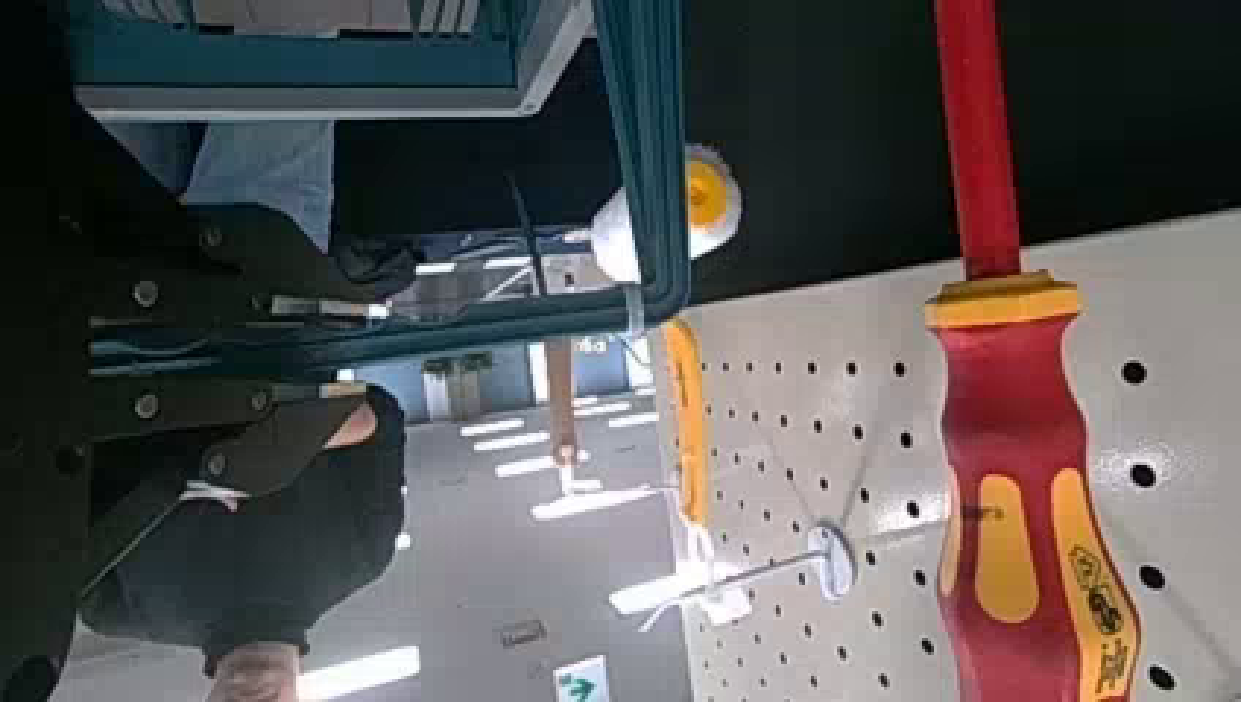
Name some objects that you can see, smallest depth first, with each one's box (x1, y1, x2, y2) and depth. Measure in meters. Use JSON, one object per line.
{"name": "red and yellow screwdriver", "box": [928, 0, 1141, 702], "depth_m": 0.114}
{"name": "teal plastic basket", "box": [67, 0, 591, 120], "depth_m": 0.243}
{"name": "white and yellow brush", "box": [588, 146, 743, 284], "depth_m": 0.262}
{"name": "white metal hook", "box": [638, 524, 858, 632], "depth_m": 0.321}

